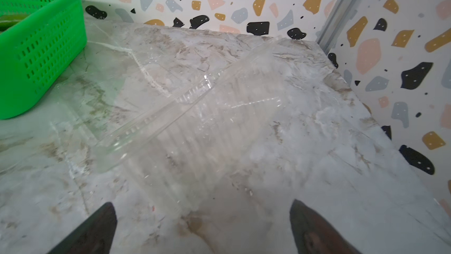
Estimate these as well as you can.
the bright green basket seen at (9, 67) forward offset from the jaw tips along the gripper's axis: 12 cm.
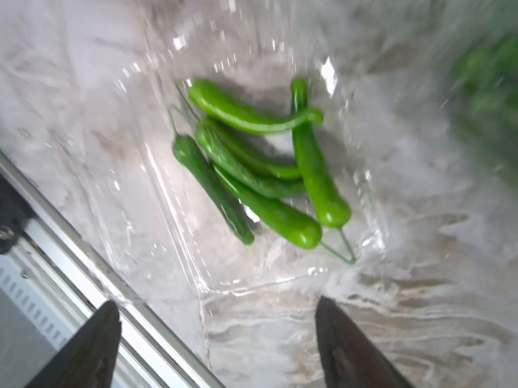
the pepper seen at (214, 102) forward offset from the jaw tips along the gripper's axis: 14 cm.
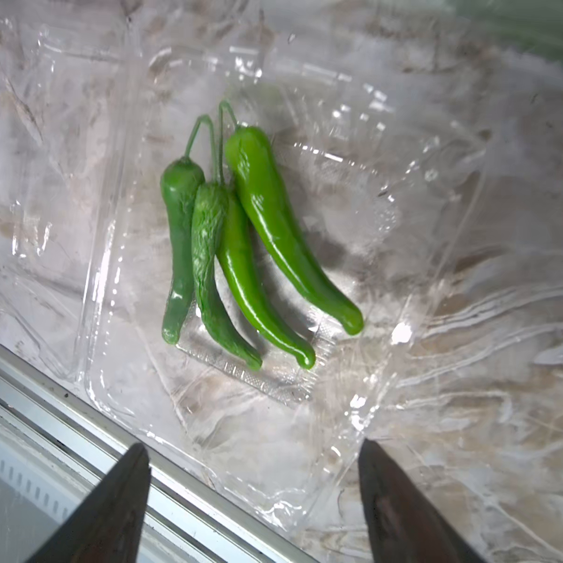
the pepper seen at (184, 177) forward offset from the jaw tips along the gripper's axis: 8 cm.
